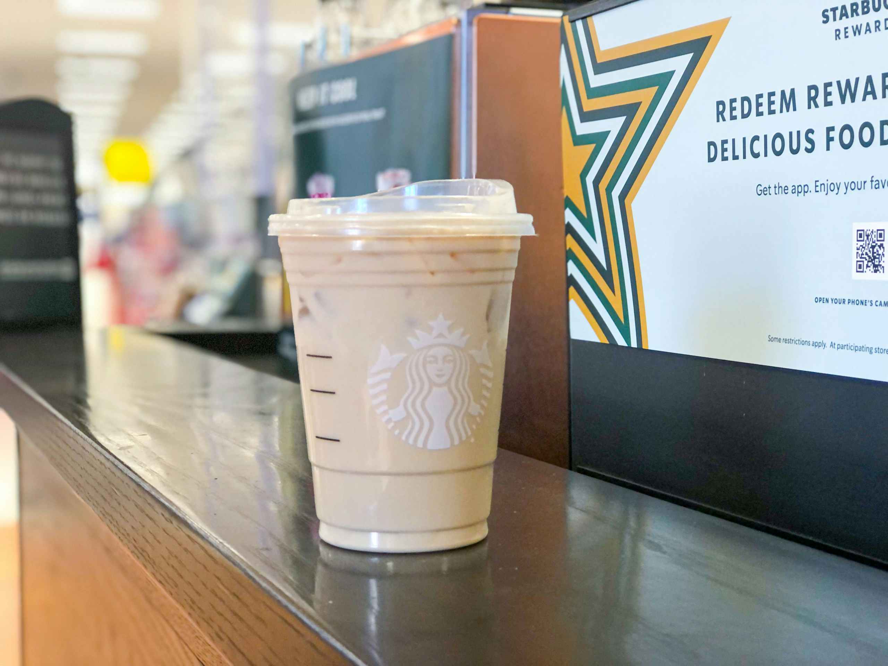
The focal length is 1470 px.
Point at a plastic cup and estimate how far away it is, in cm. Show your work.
Position in the image: (402, 355)
Endpoints: (397, 549), (410, 185)
Size in the image = √((410 − 397)² + (549 − 185)²) = 364 px
True size ≈ 14.1 cm
Distance from the camera = focal length × true size / size in the image = 1470 × 14.1 / 364 = 56.9 cm
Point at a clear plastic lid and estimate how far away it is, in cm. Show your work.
Position in the image: (410, 212)
Endpoints: (268, 219), (529, 216)
Size in the image = √((529 − 268)² + (219 − 216)²) = 261 px
True size ≈ 10.0 cm
Distance from the camera = focal length × true size / size in the image = 1470 × 10.0 / 261 = 56.3 cm
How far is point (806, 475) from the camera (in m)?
0.628
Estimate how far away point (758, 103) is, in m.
0.637
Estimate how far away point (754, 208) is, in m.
0.643
